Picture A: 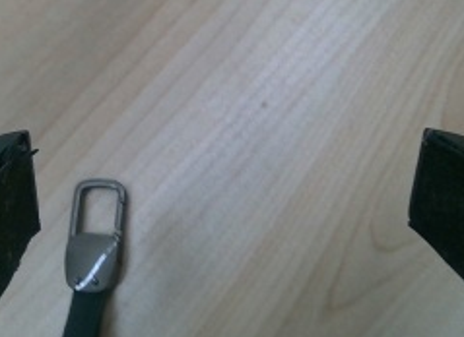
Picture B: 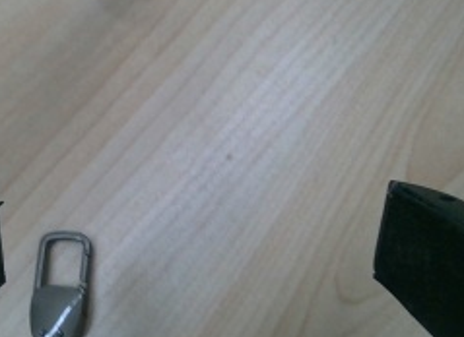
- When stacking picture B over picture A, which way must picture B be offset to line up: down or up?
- Up
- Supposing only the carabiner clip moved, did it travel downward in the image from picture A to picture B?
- Yes
